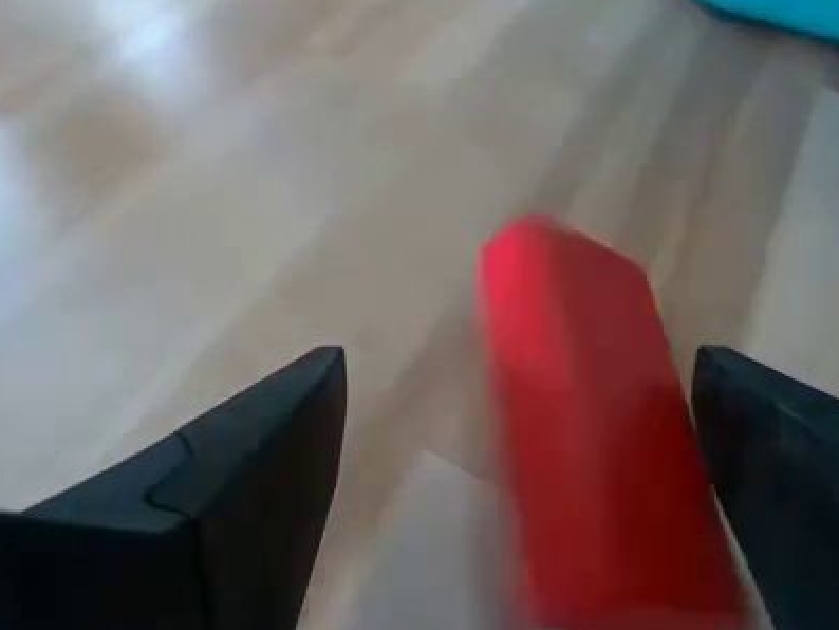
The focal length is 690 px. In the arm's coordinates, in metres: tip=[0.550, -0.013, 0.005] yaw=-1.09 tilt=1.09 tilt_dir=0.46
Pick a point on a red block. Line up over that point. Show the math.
Red block: pixel (622, 544)
Spot straight below the gripper: (528, 380)
Error right in the image ~ 0.009 m
Error up in the image ~ -0.030 m
Image right, in the arm's axes = (cos(yaw), sin(yaw)) = (cos(-1.09), sin(-1.09)) = (0.462, -0.887)
Image up, in the arm's axes = (-sin(yaw), cos(yaw)) = (0.887, 0.462)
Move = error right * image right + error up * image up = 0.009 * (0.462, -0.887) + (-0.030) * (0.887, 0.462) = (-0.022, -0.022) m
Target = tip + move = (0.550, -0.013) + (-0.022, -0.022) = (0.528, -0.035) m
Distance to move = sqrt((-0.022)**2 + (-0.022)**2) = 0.031 m
Lined up before moving (within 0.02 m)? 0.031 >= 0.02, so no
